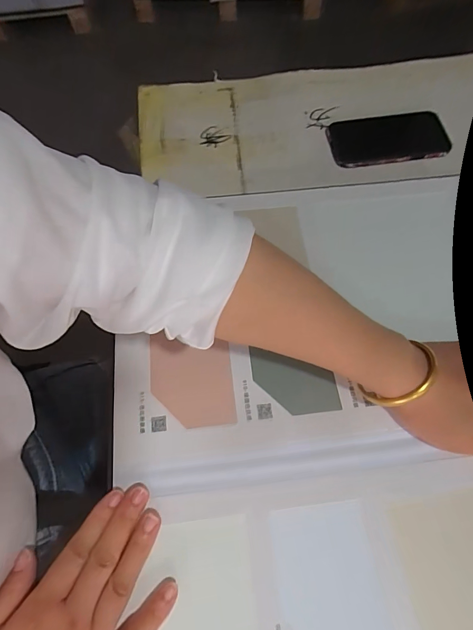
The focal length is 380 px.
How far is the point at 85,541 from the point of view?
0.866ft

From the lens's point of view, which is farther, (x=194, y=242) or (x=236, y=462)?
(x=236, y=462)

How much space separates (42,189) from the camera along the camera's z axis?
0.524ft

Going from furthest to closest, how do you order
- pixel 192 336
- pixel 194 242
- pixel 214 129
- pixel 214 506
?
pixel 214 129, pixel 214 506, pixel 192 336, pixel 194 242

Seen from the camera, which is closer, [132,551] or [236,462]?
[132,551]

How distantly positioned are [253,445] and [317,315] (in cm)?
12.9

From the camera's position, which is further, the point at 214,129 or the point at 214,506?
the point at 214,129

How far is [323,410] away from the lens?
0.32 metres

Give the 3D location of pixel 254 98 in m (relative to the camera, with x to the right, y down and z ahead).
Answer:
(0.025, -0.302, 0.531)

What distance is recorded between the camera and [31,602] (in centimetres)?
23.6

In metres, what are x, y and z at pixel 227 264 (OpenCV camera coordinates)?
(-0.005, -0.028, 0.210)

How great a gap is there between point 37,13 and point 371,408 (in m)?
2.17

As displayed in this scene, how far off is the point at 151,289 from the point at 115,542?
185 millimetres

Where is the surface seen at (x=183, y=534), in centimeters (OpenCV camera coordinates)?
(-3.8, 16.0, 27.9)

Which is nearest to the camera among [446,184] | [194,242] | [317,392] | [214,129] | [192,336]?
[194,242]

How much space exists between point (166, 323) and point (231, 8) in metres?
2.02

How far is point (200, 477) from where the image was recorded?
0.967 ft

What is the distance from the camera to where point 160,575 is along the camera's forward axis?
26.7 cm

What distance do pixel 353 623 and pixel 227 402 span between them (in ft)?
0.56

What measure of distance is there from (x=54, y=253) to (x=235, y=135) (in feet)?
1.32

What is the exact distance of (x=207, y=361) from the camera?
0.33 meters

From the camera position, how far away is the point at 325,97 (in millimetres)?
524

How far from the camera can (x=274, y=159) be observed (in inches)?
19.33
